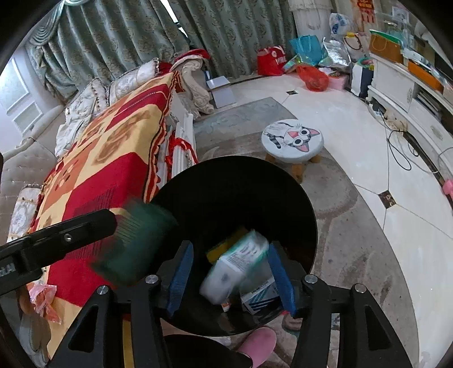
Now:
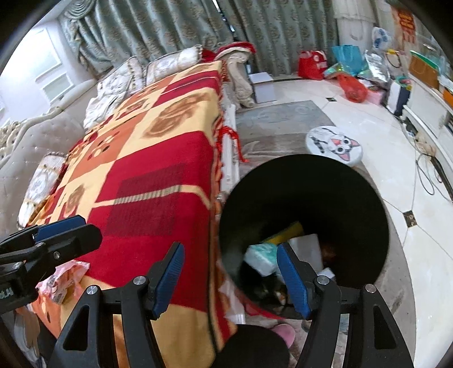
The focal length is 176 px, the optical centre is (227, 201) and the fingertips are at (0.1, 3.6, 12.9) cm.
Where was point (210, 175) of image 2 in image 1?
[143, 194]
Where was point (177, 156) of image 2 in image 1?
[112, 181]
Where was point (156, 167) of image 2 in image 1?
[97, 193]
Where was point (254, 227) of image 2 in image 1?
[197, 238]
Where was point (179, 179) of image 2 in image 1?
[110, 203]
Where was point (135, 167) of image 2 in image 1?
[84, 195]
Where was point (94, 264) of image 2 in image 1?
[60, 286]
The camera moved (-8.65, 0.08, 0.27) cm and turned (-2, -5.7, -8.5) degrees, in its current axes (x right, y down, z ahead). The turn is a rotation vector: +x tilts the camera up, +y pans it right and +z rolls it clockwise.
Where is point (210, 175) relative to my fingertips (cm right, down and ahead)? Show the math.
Match in image 1: (143, 194)
Lens distortion: too large to triangulate
Depth by eye ~ 28.0 cm
Right of the camera = (x - centre x) * depth / focal length = (210 - 227) * 28.0 / 176 = -2.7 cm
Down from the camera = (y - centre y) * depth / focal length = (175 - 201) * 28.0 / 176 = -4.1 cm
From the fingertips = (right, down, depth) - fingertips = (-2.7, -4.1, 28.0) - (0.1, 3.6, 12.9) = (-2.8, -7.7, 15.1) cm
Would closing now pinch that exact spot? no
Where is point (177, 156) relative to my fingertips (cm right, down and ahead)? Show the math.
Match in image 1: (112, 181)
Lens distortion: too large to triangulate
Depth by eye ~ 26.9 cm
Right of the camera ~ -8.1 cm
Down from the camera ~ -7.2 cm
From the fingertips = (right, down, depth) - fingertips = (-8.1, -7.2, 26.9) - (0.1, 3.6, 12.9) = (-8.2, -10.8, 14.0) cm
Would closing now pinch that exact spot? no
